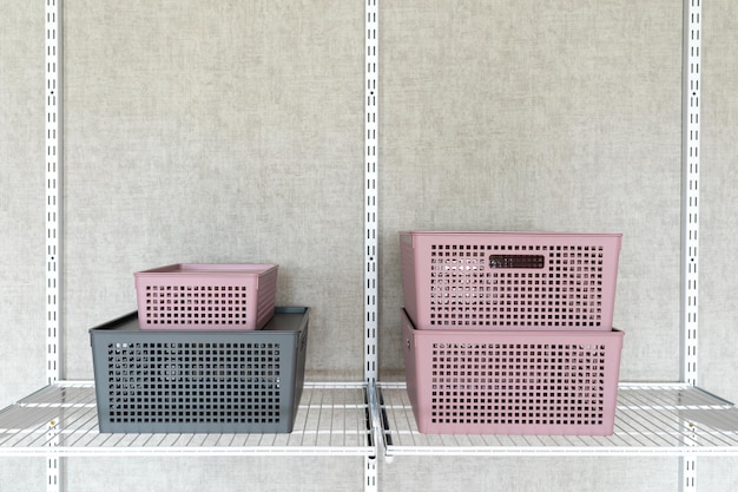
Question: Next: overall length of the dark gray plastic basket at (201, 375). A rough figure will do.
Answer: ~32 cm

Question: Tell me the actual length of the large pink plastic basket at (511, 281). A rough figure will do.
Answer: ~33 cm

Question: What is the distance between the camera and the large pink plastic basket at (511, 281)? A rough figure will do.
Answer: ~104 cm

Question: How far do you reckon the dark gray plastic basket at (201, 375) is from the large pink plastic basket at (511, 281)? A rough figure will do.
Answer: ~50 cm

